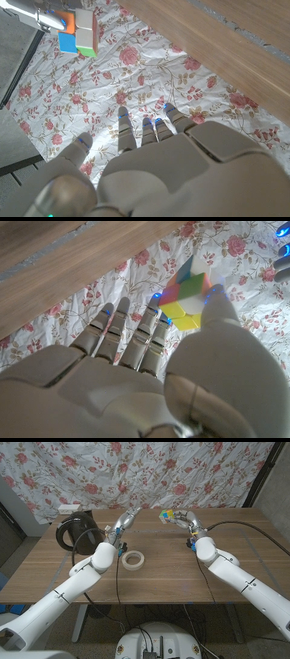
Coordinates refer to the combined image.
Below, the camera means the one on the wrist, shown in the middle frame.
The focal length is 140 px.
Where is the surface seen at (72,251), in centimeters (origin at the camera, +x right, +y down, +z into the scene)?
(-15.0, -14.9, 27.7)

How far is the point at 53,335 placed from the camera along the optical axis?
1.567ft

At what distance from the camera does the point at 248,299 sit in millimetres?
569

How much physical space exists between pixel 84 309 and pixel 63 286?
12.3 centimetres

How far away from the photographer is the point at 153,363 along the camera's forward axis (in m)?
0.12

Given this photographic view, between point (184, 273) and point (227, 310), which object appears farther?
point (184, 273)

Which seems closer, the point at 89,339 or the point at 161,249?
the point at 89,339

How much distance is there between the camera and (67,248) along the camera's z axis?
0.858 ft

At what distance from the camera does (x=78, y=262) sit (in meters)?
0.33

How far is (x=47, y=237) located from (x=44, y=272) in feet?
0.30

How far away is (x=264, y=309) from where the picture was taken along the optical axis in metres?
0.58

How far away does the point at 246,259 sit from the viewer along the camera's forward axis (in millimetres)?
563

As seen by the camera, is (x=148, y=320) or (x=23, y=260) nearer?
(x=148, y=320)

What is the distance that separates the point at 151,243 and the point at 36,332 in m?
0.52

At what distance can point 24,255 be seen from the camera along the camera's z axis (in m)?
0.21

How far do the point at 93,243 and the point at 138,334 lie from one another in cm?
26.9

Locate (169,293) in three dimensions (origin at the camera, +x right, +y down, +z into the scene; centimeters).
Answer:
(2.4, -3.3, 13.9)
